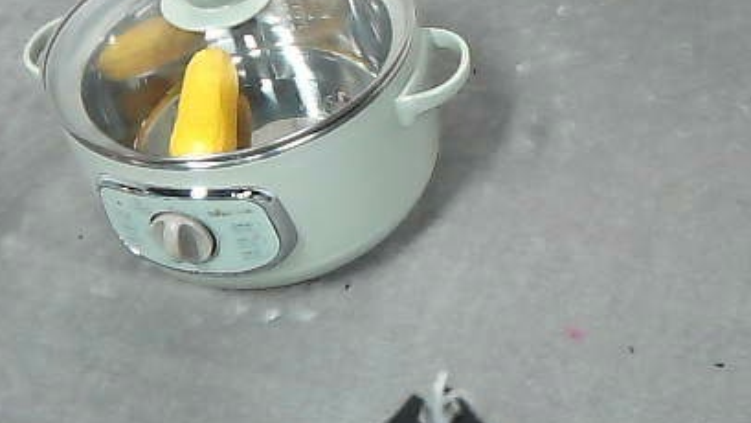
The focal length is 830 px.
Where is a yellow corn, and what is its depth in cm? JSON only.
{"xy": [208, 103], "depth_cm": 55.9}
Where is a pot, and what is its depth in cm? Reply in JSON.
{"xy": [252, 118], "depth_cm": 63.2}
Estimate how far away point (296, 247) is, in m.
0.519
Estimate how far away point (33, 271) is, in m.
0.602
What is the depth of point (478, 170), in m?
0.623
